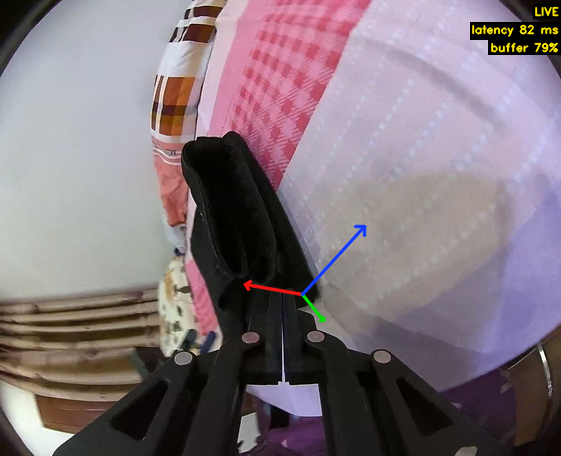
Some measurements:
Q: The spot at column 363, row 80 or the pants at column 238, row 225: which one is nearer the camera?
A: spot at column 363, row 80
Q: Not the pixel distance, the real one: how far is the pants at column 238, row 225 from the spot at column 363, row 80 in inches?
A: 5.3
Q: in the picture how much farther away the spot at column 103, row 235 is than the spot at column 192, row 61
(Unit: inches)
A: 17.4
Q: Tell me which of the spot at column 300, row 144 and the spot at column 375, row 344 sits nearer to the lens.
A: spot at column 375, row 344
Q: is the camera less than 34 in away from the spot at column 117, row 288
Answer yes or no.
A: no
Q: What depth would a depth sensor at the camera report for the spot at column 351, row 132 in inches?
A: 4.1
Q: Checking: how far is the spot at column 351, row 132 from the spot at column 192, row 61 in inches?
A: 21.1
